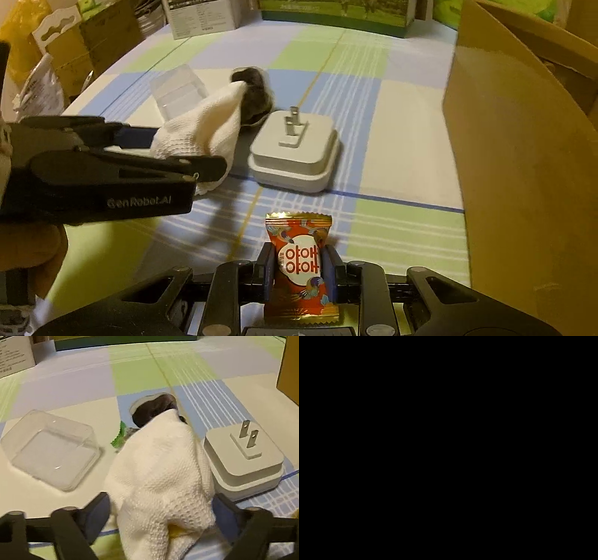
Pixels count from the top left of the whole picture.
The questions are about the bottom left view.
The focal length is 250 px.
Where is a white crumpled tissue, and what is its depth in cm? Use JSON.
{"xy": [161, 472], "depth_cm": 14.5}
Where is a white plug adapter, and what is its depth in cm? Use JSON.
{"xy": [245, 458], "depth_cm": 19.0}
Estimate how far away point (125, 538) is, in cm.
14.2
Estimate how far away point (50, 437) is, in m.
0.25
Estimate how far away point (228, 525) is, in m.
0.12
